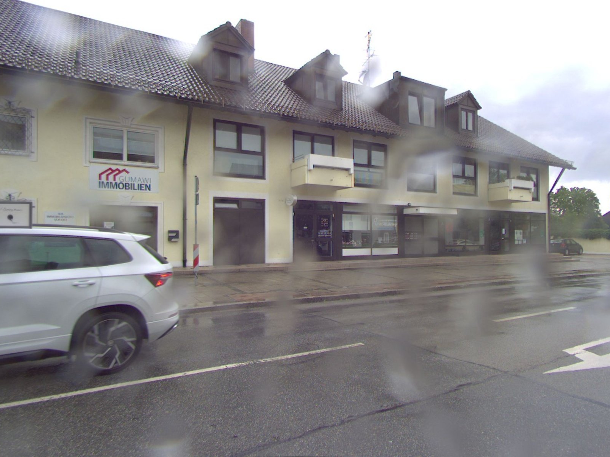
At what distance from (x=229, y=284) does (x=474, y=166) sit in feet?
58.7

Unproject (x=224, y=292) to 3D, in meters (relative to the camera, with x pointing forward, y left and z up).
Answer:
(10.67, 2.31, -1.76)

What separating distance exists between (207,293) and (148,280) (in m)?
10.5

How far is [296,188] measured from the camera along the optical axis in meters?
16.4

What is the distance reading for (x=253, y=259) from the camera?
15.4m

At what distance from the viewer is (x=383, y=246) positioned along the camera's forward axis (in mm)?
18879

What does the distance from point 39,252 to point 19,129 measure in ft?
35.3

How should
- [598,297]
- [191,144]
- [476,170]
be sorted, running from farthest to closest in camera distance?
[476,170]
[191,144]
[598,297]

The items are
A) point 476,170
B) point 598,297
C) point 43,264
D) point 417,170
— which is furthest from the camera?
point 476,170

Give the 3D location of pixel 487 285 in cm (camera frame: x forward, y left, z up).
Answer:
(1194, -574, -173)

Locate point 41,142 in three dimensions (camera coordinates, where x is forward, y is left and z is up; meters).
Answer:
(11.71, 8.32, 2.61)

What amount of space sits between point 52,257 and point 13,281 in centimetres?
44

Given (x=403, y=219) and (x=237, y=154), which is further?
(x=403, y=219)

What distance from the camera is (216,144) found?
14.6 m

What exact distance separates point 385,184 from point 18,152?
49.0ft

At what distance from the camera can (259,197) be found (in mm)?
15545

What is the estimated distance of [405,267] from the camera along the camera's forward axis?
15.9 meters

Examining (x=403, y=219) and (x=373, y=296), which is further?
(x=403, y=219)

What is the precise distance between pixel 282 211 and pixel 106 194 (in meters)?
6.71

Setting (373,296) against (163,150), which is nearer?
(373,296)

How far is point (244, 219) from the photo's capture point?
15.2 meters

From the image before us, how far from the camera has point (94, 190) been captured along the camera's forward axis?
40.9 ft

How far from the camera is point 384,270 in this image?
14.7 metres
